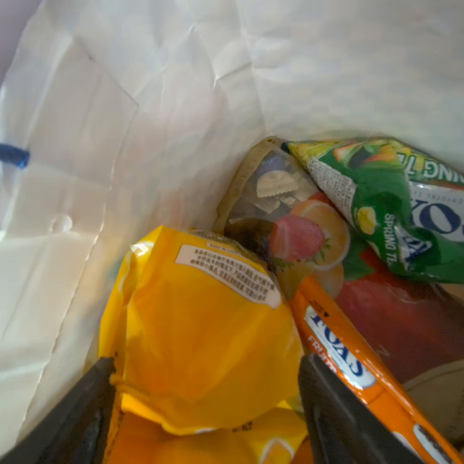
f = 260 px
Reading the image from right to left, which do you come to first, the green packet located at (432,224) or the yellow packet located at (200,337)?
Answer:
the green packet
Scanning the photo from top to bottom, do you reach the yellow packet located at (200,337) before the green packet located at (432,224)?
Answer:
no
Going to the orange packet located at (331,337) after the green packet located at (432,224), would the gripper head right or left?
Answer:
left
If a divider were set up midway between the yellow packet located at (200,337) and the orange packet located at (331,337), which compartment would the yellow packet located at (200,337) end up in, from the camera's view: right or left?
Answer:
left
